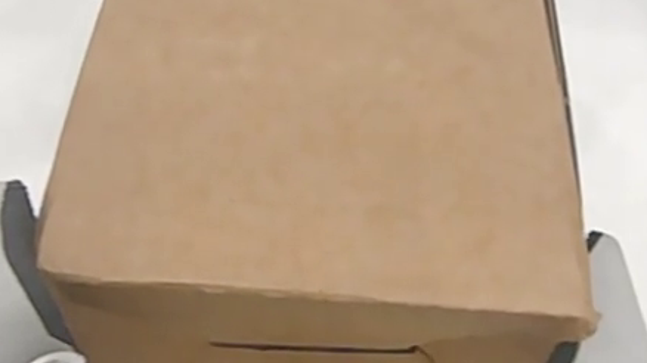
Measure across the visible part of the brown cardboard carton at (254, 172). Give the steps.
Actual size: about 7.8 cm
Edges: (55, 158), (581, 197)
Size in pixels = sqrt((581 - 55)^2 + (197 - 158)^2) = 527 px
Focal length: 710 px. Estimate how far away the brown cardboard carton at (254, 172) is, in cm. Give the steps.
Distance from the camera = focal length * actual size / size in pixels = 710 * 7.8 / 527 = 10.5 cm
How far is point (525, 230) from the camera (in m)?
0.100
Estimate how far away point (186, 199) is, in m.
0.101
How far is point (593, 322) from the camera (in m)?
0.095
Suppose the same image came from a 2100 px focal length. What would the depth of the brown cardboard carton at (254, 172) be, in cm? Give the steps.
Distance from the camera = focal length * actual size / size in pixels = 2100 * 7.8 / 527 = 31.1 cm
